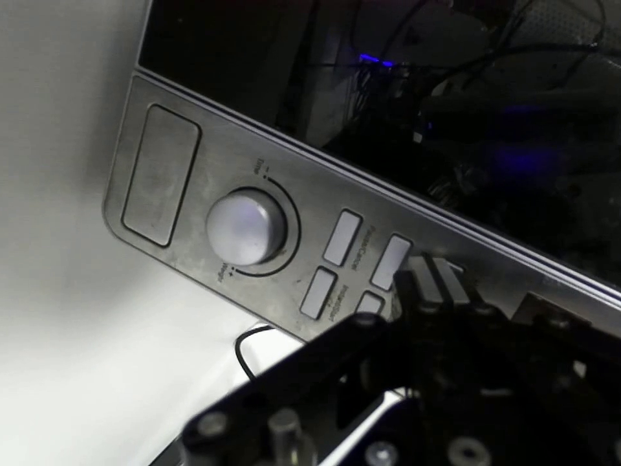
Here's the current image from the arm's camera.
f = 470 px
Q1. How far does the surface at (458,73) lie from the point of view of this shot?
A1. About 0.160 meters.

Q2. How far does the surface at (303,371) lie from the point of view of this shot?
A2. About 0.101 meters.

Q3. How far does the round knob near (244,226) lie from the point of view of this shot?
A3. About 0.193 meters.

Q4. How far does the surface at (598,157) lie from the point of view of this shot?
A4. About 0.148 meters.

